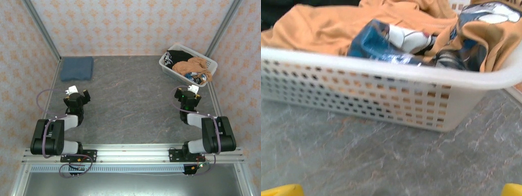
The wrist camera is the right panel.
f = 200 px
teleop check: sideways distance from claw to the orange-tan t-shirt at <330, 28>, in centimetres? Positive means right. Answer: -7.5
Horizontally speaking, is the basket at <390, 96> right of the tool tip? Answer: nope
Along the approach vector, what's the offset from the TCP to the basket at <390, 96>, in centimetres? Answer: 9.4
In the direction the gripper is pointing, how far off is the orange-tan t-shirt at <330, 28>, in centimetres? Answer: 15.5
